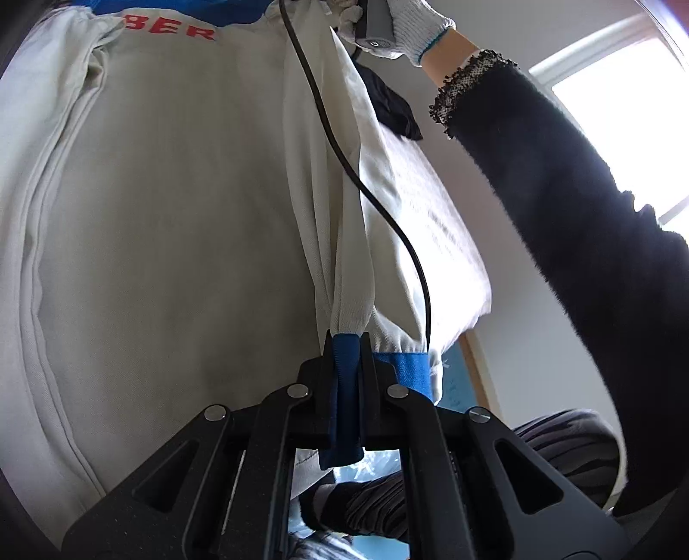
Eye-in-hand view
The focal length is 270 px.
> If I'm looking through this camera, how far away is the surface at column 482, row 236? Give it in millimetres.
1060 millimetres.
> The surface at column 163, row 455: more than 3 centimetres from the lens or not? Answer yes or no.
Yes.
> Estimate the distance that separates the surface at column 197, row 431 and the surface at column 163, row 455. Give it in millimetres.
14 millimetres.
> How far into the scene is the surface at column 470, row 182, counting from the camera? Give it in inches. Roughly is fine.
41 inches.
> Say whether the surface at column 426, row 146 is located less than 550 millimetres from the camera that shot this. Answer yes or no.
No.
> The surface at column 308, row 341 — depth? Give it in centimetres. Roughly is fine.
17 centimetres.
